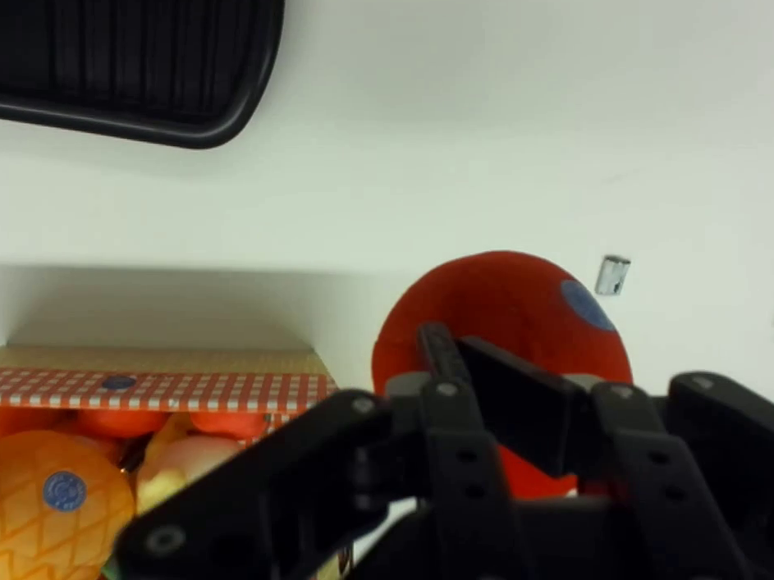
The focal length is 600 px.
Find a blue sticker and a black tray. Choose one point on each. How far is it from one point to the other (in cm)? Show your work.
Blue sticker: pixel (65, 486), depth ≈ 33.6 cm
Black tray: pixel (135, 64), depth ≈ 35.2 cm
Difference across the image ≈ 24.4 cm
Depth difference = 35.2 - 33.6 = 1.6 cm
Distance = sqrt(difference across the image^2 + depth difference^2) = sqrt(24.4^2 + 1.6^2) = 24.5 cm
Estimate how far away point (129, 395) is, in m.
0.331
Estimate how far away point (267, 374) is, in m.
0.375
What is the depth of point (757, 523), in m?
0.101
